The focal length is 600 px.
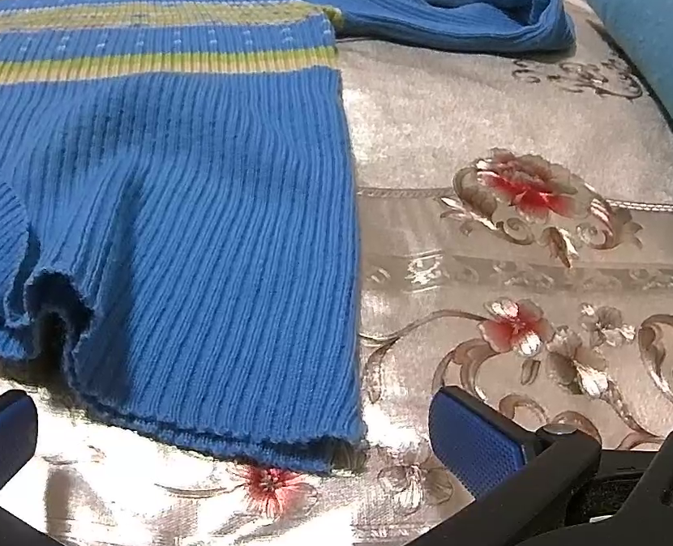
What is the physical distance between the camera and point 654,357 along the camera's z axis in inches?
8.40

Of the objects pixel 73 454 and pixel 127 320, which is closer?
pixel 73 454

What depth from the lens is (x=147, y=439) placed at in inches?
6.53

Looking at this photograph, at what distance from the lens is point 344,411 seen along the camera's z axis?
17.0cm

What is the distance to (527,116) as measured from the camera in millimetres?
323

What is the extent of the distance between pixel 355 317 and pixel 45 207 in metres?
0.128

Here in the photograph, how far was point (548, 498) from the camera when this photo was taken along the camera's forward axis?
0.075m

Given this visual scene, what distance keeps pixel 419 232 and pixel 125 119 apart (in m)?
0.138

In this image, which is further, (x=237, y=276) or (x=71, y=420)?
(x=237, y=276)

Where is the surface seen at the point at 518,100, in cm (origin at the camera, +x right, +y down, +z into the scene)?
(10.8, -9.7, 33.0)

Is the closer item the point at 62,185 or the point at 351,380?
the point at 351,380

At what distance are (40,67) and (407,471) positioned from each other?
27.8 centimetres

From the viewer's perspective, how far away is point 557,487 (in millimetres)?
77

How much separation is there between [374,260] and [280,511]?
0.105 meters

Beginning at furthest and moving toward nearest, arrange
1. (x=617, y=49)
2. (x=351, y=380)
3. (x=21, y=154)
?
1. (x=617, y=49)
2. (x=21, y=154)
3. (x=351, y=380)

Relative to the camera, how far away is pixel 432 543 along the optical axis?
0.215 ft

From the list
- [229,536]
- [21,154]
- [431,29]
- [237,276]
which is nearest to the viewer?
[229,536]

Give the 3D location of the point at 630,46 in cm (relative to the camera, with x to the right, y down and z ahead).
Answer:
(23.1, -16.6, 40.2)

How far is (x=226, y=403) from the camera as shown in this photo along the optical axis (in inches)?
6.77

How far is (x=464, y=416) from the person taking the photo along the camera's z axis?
12.1 cm

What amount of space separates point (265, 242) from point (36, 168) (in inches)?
4.13

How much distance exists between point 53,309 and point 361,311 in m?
0.104

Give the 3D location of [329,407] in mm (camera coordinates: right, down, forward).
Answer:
(-1, 38, 171)
